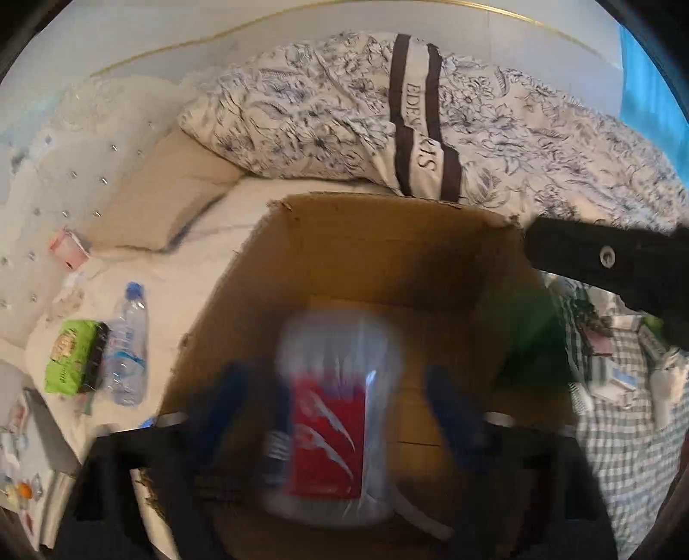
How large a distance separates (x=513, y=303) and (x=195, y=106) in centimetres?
79.0

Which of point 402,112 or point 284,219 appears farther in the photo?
point 402,112

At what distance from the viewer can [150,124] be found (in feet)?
2.166

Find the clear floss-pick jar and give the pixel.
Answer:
(338,414)

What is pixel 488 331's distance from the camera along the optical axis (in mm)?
227

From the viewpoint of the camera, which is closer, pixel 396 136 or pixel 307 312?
pixel 307 312

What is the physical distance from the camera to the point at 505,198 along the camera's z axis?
14.03 inches

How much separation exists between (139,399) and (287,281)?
0.262 m

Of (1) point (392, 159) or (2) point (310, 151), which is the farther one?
(2) point (310, 151)

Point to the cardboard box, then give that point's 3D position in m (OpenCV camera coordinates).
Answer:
(388, 241), at (0.050, -0.049, 0.243)

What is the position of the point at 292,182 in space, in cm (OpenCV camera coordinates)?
(-9.8, -26.2, 57.7)

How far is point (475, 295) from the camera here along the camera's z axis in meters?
0.265

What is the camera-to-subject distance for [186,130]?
1.758 ft

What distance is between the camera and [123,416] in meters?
0.249

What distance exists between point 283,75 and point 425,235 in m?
0.616

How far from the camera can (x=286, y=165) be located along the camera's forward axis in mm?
526

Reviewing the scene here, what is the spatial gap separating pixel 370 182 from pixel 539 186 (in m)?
0.354

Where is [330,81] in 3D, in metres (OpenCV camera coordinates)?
(-0.010, -0.547, 0.520)

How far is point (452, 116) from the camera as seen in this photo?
481 millimetres
